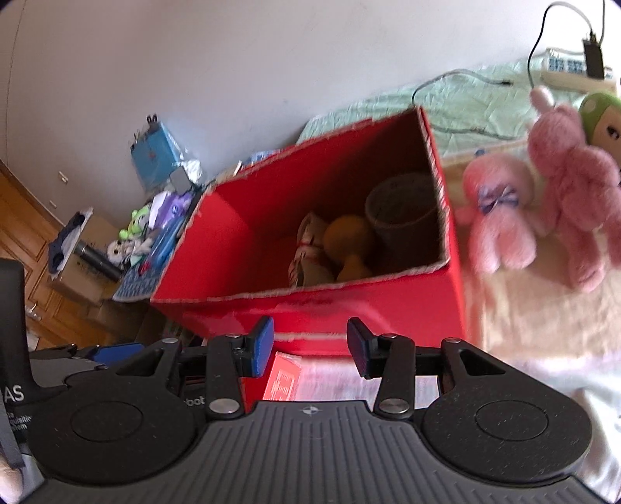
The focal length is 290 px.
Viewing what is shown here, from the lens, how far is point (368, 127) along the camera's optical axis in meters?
0.270

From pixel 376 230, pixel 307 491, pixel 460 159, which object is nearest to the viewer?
pixel 307 491

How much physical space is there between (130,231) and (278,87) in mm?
754

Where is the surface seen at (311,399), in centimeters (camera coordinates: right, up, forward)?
(0.0, -14.6, 25.7)

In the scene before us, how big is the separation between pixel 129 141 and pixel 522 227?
3.904 feet

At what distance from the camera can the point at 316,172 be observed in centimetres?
33.0

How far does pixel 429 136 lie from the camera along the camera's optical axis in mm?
201

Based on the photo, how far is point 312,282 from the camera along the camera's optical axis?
0.293 meters

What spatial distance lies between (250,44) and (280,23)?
3.81 inches

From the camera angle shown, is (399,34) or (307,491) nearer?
(307,491)

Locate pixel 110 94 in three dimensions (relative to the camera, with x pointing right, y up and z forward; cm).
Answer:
(-70.8, 55.3, 72.3)

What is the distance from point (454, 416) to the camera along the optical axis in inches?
1.94

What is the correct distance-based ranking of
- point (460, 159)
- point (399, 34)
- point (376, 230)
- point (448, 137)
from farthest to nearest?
1. point (399, 34)
2. point (448, 137)
3. point (460, 159)
4. point (376, 230)

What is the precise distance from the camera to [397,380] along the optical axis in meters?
0.066

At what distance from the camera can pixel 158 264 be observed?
0.657 metres

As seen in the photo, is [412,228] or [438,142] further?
[438,142]

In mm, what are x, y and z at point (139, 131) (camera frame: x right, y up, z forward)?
(-619, 432, 845)

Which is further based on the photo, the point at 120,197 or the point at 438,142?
the point at 120,197

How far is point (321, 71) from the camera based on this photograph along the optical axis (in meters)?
0.593

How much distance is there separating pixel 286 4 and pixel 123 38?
0.527 metres

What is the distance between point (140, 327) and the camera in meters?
1.134

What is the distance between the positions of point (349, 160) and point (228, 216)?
0.194m

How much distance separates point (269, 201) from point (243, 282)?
4.75 inches
